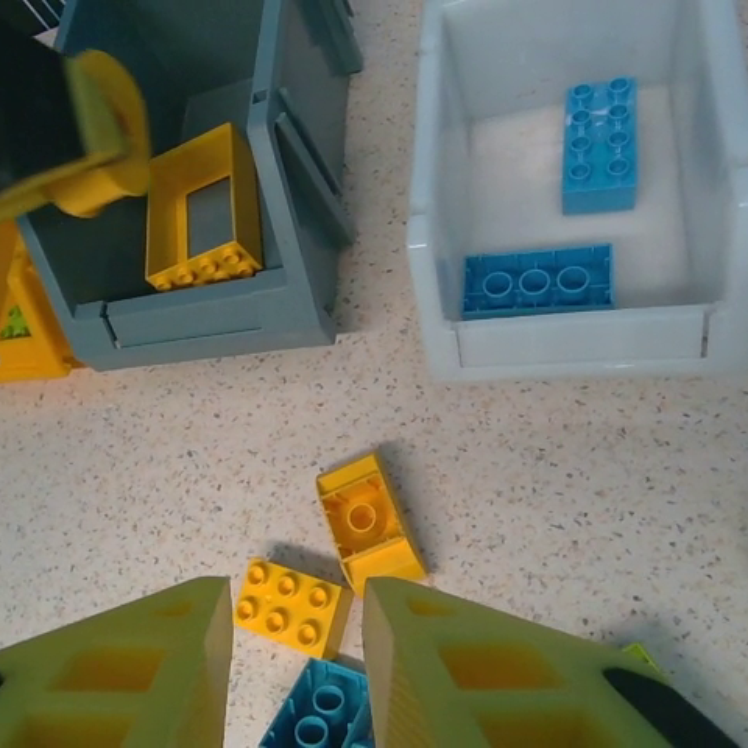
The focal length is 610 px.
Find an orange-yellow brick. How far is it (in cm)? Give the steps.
Pixel: (287, 606)
Opposite edges: (241, 592), (343, 627)
Span in the image = √((343 − 241)² + (627 − 592)²) = 108 px
Physical span ≈ 4.9 cm
Depth = focal length × physical span ÷ span in the image = 610 × 4.9 ÷ 108 = 27.7 cm
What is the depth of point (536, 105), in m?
0.322
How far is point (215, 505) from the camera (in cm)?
32.9
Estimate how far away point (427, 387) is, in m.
0.304
